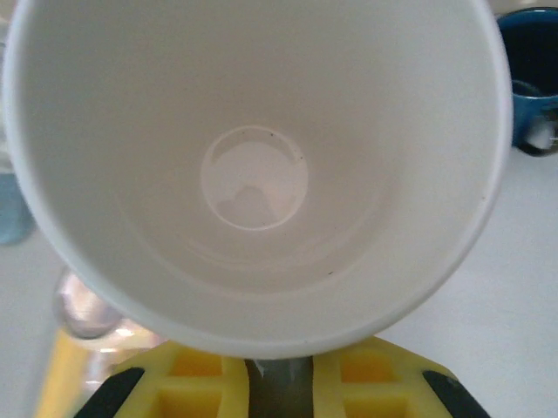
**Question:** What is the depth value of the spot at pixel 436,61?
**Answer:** Roughly 64 mm.

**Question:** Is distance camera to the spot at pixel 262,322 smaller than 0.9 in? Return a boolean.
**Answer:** False

